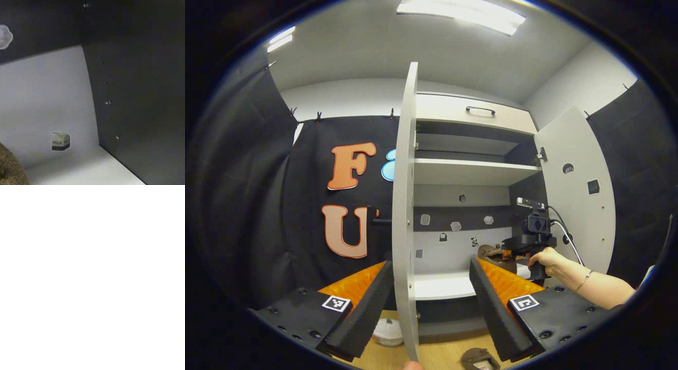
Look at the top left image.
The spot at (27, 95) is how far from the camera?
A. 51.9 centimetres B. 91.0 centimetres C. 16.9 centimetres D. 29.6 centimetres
D. 29.6 centimetres
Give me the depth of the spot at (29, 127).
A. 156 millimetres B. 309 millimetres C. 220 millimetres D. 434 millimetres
B. 309 millimetres
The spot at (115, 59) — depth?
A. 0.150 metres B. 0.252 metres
B. 0.252 metres
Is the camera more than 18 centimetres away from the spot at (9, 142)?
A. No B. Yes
B. Yes
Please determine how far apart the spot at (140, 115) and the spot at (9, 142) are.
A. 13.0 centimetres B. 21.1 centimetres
B. 21.1 centimetres
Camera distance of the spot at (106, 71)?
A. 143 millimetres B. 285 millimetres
B. 285 millimetres
